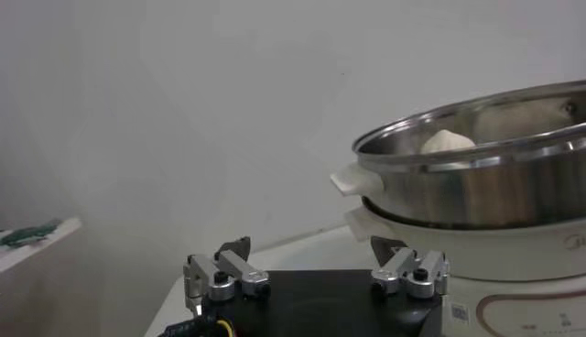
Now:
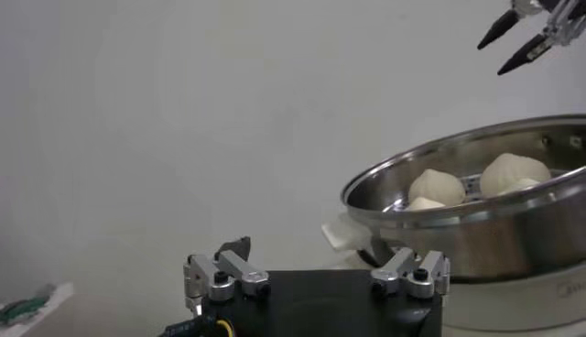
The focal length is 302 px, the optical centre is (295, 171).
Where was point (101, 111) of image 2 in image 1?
[115, 49]
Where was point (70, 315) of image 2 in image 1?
[78, 248]
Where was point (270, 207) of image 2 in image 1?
[278, 162]
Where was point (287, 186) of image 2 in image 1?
[296, 143]
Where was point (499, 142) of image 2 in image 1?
[519, 108]
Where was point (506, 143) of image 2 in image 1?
[527, 109]
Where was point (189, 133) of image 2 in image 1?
[203, 79]
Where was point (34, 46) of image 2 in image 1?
out of view
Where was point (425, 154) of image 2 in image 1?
[442, 117]
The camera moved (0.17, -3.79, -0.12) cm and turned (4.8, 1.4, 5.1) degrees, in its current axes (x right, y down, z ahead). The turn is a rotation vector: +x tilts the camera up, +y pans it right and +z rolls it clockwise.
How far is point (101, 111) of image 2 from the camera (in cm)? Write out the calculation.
Same point in image 1: (115, 49)
Lens distortion: small
Corrected for the turn = (115, 49) rotated by (-4.8, -1.4, -5.1) degrees = (101, 92)
Shift in y = 92 − 111 = -19 px
Pixels from centre = 92 − 171 = -79 px
Depth = (focal length × move down − pixels from centre × move ahead) / shift = (302 × (-3.79) − (-79) × (-0.12)) / (-19) = (-1144.58 − 9.48) / (-19) = -1154.06 / (-19) = 60.7 cm
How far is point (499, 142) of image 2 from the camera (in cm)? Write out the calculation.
Same point in image 1: (519, 108)
Lens distortion: small
Corrected for the turn = (519, 108) rotated by (-4.8, -1.4, -5.1) degrees = (499, 116)
Shift in y = 116 − 142 = -26 px
Pixels from centre = 116 − 171 = -55 px
Depth = (focal length × move down − pixels from centre × move ahead) / shift = (302 × (-3.79) − (-55) × (-0.12)) / (-26) = (-1144.58 − 6.6) / (-26) = -1151.18 / (-26) = 44.3 cm
